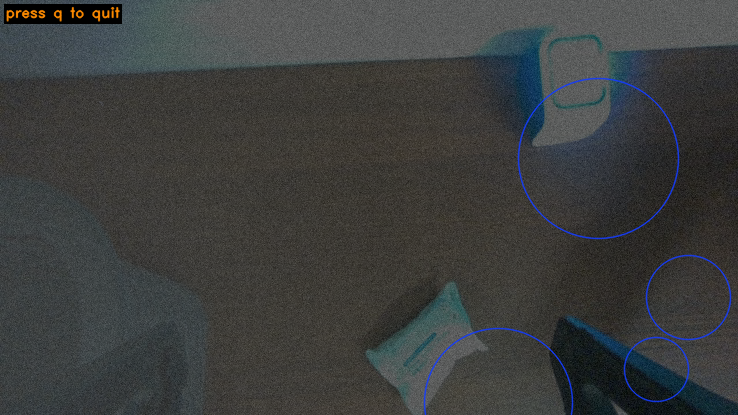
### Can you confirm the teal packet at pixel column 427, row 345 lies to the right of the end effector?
Yes

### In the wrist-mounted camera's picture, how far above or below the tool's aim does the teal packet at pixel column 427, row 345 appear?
Down 248 mm

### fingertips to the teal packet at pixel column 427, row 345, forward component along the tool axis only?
237 mm

